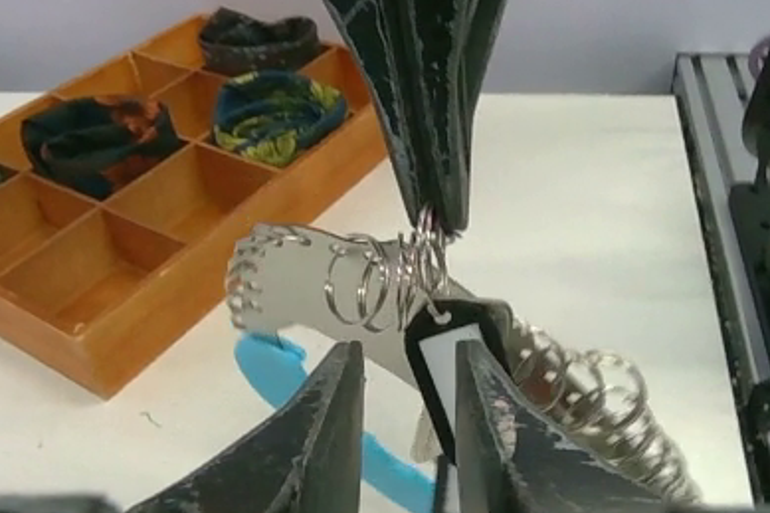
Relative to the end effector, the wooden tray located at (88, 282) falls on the left.
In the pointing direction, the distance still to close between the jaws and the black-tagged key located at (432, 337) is 0.017 metres.
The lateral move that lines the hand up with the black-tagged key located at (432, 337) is 0.005 metres to the right.
